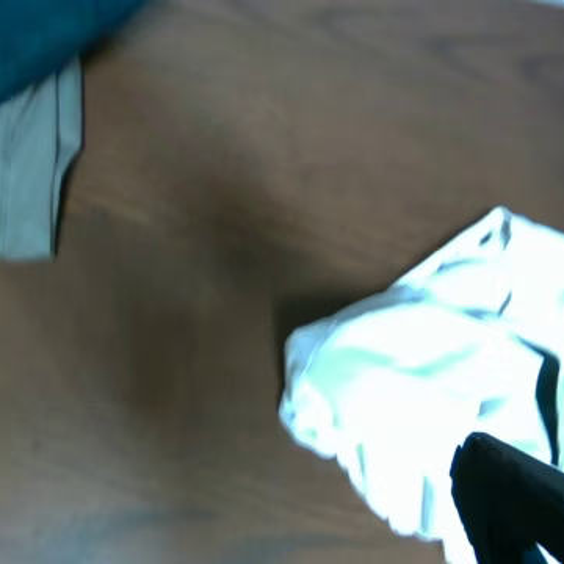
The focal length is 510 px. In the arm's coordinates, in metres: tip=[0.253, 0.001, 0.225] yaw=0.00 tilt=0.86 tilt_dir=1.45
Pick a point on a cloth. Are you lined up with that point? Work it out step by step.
Cloth: pixel (530, 343)
Spot straight below the gripper: (159, 486)
Gap right in the picture ≈ 0.256 m
Gap up in the picture ≈ 0.096 m
Picture right, in the arm's axes = (cos(yaw), sin(yaw)) = (cos(0.00), sin(0.00)) = (1.000, 0.000)
Picture up, in the arm's axes = (-sin(yaw), cos(yaw)) = (0.000, 1.000)
Move = gap right × picture right + gap up × picture up = 0.256 × (1.000, 0.000) + 0.096 × (0.000, 1.000) = (0.256, 0.096) m
New position = tip + move = (0.253, 0.001) + (0.256, 0.096) = (0.509, 0.097) m
Length of the move = √(0.256² + 0.096²) = 0.273 m
Lined up (within 0.02 m)? 0.273 ≥ 0.02, so no
